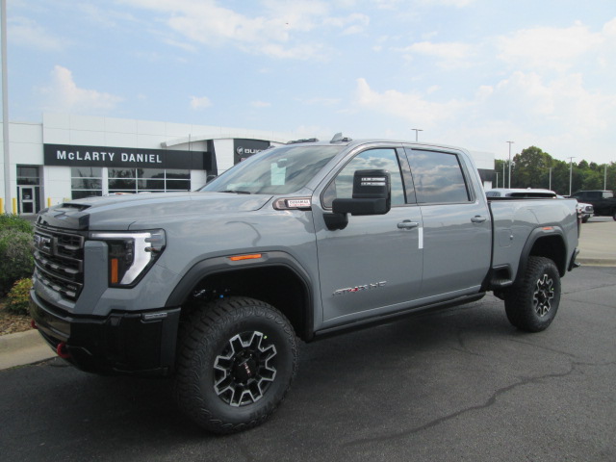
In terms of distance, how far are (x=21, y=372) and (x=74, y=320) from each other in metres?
2.02

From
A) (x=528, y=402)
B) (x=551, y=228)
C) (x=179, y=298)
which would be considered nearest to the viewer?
(x=179, y=298)

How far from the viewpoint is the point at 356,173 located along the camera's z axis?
10.6ft

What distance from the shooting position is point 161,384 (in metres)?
4.03

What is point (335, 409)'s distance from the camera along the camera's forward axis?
139 inches

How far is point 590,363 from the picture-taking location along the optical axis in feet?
14.8

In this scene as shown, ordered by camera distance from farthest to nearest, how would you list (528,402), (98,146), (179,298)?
(98,146), (528,402), (179,298)

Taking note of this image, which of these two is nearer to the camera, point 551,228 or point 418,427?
point 418,427

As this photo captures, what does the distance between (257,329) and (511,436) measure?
1.76m

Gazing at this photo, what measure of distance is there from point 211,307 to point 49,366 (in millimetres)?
2265

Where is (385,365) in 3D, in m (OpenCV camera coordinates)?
(0.71, 1.22, 4.49)

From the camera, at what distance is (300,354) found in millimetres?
4844

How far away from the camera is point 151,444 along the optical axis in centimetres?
304

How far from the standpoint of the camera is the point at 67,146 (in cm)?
3319

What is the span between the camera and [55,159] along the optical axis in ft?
108

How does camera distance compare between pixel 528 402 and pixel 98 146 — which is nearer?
pixel 528 402

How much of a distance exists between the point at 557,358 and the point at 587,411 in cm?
120

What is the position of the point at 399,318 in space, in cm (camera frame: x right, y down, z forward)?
(78, 74, 416)

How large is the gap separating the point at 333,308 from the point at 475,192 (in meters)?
2.15

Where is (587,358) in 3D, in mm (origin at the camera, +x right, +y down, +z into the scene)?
(2640, 1204, 4656)

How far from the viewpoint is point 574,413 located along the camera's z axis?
3.47 metres

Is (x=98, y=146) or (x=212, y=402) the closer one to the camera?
(x=212, y=402)

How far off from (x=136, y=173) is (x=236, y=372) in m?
35.8
